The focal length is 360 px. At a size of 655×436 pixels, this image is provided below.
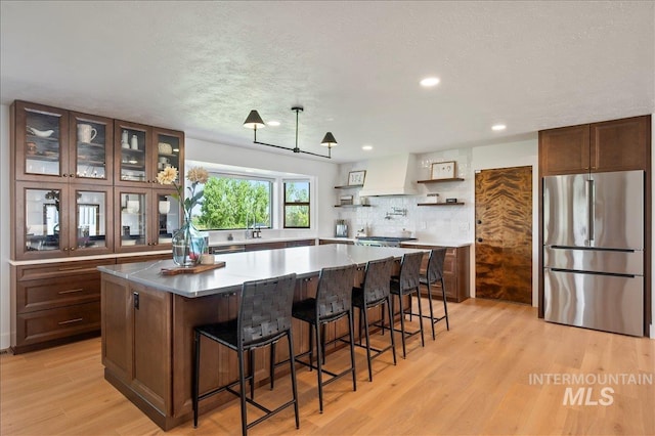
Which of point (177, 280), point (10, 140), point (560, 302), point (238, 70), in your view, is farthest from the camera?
point (560, 302)

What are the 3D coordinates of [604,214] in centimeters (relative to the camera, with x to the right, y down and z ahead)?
(303, -4, 396)

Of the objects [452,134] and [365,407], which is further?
[452,134]

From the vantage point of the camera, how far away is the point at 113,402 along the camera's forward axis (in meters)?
2.48

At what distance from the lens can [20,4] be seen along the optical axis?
6.03ft

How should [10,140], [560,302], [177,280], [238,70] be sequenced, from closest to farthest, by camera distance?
[177,280] → [238,70] → [10,140] → [560,302]

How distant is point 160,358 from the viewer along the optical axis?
2.19 m

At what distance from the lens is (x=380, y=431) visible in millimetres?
2150

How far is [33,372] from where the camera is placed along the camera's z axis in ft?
9.78

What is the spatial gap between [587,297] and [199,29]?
15.2 ft

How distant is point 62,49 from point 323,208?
511cm

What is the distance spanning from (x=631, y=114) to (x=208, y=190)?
5551mm

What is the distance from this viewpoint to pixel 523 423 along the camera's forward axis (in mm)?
2234

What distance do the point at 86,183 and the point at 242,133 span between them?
6.00ft

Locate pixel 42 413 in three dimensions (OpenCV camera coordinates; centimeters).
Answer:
(-185, 127, 235)

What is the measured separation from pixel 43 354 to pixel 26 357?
126mm

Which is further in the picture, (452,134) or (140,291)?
(452,134)

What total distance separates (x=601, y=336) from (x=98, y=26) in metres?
5.17

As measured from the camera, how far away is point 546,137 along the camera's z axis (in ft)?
14.5

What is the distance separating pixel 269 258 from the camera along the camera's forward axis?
11.2 feet

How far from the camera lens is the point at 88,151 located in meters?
3.87

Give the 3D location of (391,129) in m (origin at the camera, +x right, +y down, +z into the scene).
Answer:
(0.79, -1.10, 4.48)

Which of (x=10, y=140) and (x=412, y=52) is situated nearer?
(x=412, y=52)
